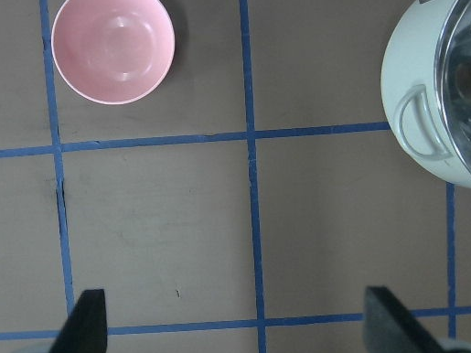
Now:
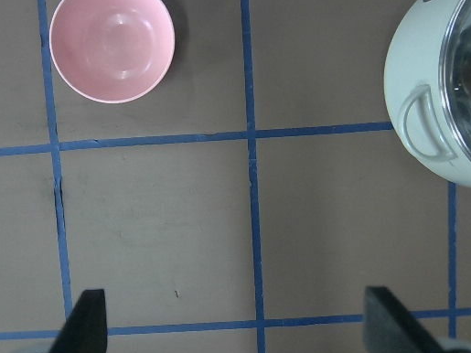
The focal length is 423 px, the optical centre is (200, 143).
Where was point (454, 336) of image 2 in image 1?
[453, 335]
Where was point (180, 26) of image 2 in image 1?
[180, 28]
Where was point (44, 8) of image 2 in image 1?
[46, 12]
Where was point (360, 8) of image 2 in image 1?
[358, 10]
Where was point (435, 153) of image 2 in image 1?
[431, 152]
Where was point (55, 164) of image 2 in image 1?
[57, 165]
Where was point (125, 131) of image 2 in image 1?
[126, 132]
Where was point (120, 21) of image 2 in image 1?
[121, 24]
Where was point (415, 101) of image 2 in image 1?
[411, 101]
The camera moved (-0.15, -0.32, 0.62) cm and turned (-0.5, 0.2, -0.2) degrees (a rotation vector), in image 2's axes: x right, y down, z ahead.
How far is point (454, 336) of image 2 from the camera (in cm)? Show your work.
In image 1: (453, 335)
Lens distortion: small
Without the rotation = (453, 335) rotated by (0.5, -0.2, 0.2) degrees = (449, 331)
Shift in x = 449 - 454 = -5 px, too small to triangulate
Depth by eye ≈ 52.9 cm
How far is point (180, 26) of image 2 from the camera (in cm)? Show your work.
In image 1: (180, 28)
Lens distortion: small
Without the rotation = (180, 28) rotated by (0.5, -0.2, 0.2) degrees = (179, 24)
Shift in y = 24 - 26 = -2 px, too small to triangulate
Depth by eye ≈ 50.3 cm
